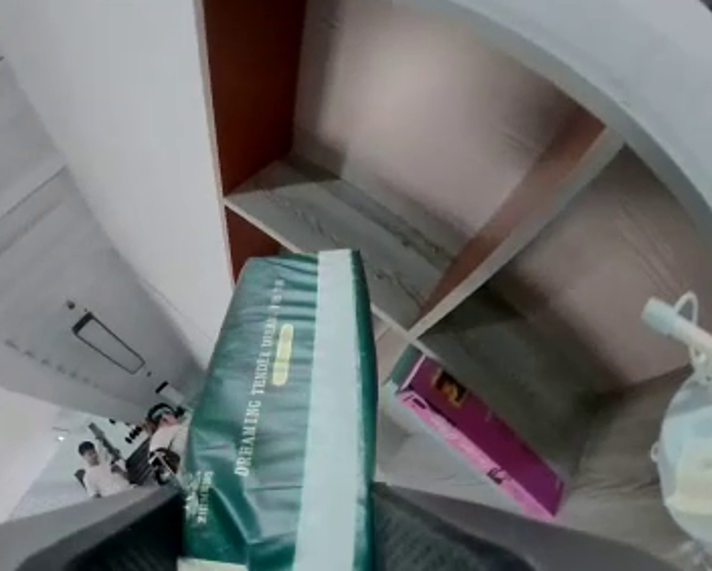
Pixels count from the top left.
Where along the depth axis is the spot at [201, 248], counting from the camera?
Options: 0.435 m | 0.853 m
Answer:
0.853 m
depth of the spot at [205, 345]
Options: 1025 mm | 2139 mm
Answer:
2139 mm
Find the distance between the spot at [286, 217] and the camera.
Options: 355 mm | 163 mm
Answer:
355 mm
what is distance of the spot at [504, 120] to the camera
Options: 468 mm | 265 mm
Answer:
265 mm
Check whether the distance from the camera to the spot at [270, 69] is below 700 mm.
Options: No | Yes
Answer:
Yes
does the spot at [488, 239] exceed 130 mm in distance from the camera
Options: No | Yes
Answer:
Yes
